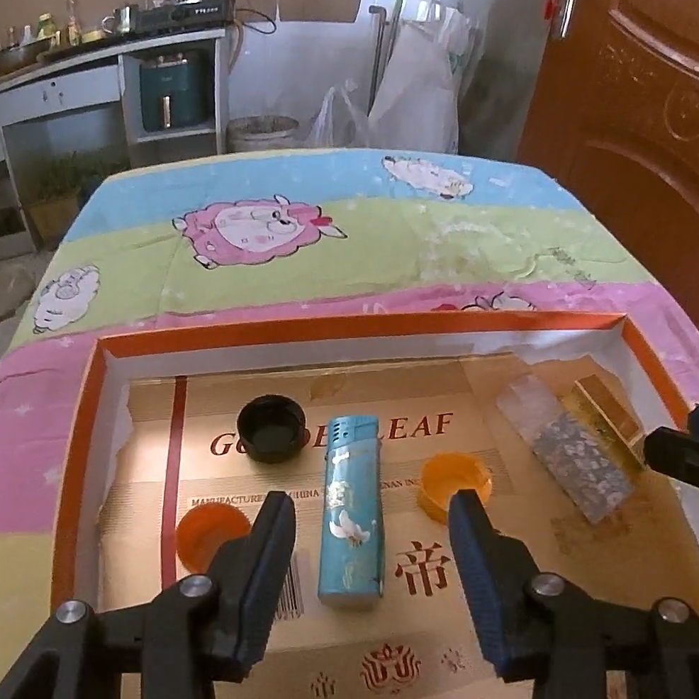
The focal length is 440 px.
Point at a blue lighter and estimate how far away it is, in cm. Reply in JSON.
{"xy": [351, 511], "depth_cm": 15.7}
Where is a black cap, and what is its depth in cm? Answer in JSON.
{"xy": [271, 437], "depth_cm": 18.4}
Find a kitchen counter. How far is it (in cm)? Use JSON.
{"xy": [96, 79], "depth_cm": 89.8}
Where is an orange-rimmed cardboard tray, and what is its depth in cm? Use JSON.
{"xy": [86, 433], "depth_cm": 15.5}
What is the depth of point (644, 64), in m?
0.469
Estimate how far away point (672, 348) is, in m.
0.283
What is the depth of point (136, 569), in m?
0.141
